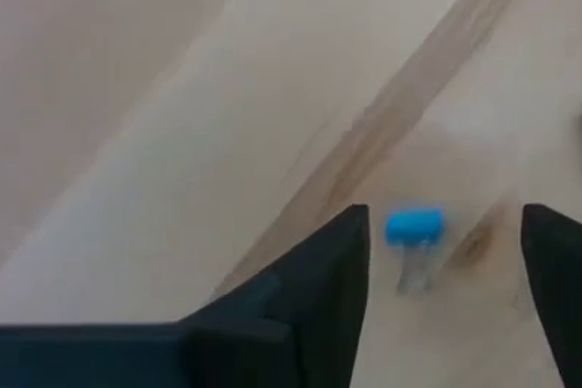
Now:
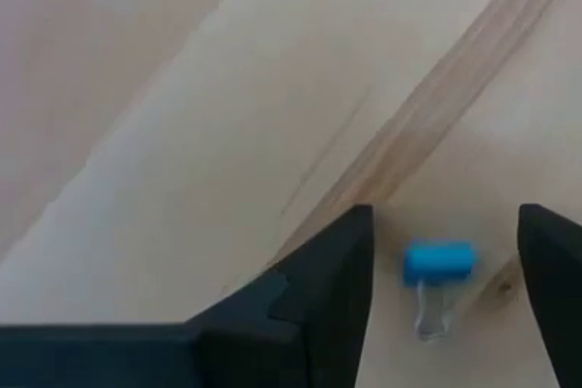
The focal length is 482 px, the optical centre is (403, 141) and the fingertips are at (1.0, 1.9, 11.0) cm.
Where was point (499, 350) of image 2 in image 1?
[475, 303]
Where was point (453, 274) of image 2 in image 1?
[429, 235]
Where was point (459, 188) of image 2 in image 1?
[429, 167]
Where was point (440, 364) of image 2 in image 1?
[422, 316]
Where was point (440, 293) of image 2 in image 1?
[420, 255]
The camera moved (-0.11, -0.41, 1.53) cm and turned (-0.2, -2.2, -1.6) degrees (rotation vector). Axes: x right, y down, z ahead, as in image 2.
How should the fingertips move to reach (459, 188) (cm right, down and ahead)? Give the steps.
Match in image 1: (429, 167)
Lens distortion: small
With the camera's turn undone = (429, 167) rotated by (0.2, 2.2, 1.6) degrees = (447, 166)
Shift in y = 166 - 188 = -22 px
Pixels from centre = 166 - 141 = 25 px
Depth = (focal length * move down - pixels from centre * move ahead) / shift = (482 * (-0.41) - 25 * 1.53) / (-22) = (-197.62 - 38.25) / (-22) = -235.87 / (-22) = 10.7 cm
Right of the camera = (x - centre x) * depth / focal length = (459 - 403) * 10.7 / 482 = 1.2 cm
Down from the camera = (y - centre y) * depth / focal length = (188 - 141) * 10.7 / 482 = 1.0 cm
Offset = (right, down, depth) - fingertips = (1.2, 1.0, 10.7) - (1.0, 1.9, 11.0) = (0.2, -0.9, -0.3) cm
Is that point where the fingertips would close? yes
